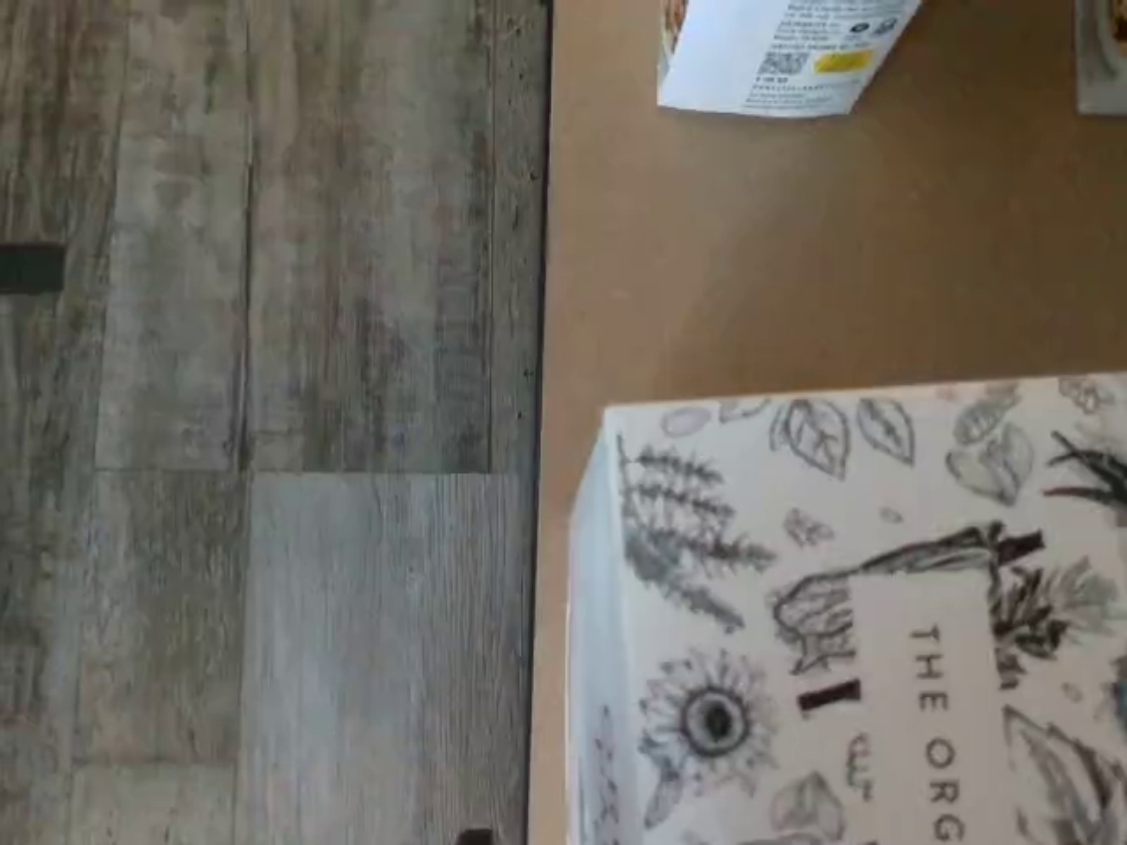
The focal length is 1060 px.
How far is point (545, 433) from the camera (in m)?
0.304
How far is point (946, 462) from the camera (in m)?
0.118
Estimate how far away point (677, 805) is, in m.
0.113
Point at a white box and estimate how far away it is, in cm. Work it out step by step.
Position in the image: (765, 57)
Edges: (659, 58), (883, 58)
Apparent span = 883 − 659 = 224 px
True span ≈ 6.0 cm
Depth = focal length × true span ÷ apparent span = 1060 × 6.0 ÷ 224 = 28.4 cm
